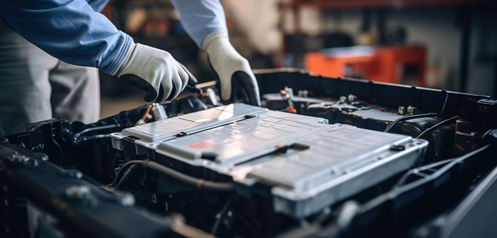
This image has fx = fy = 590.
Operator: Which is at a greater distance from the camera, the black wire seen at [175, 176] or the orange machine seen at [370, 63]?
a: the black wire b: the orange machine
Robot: b
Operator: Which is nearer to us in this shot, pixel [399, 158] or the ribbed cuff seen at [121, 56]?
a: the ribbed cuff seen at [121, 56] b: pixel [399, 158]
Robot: b
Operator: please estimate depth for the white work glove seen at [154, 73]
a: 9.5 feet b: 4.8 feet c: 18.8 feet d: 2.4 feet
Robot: b
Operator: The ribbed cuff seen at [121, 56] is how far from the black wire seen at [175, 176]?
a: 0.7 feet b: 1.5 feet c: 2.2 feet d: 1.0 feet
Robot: b
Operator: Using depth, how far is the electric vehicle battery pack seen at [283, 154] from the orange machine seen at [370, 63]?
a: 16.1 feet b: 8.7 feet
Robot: b
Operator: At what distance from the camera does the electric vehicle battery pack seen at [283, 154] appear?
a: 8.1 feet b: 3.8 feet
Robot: b
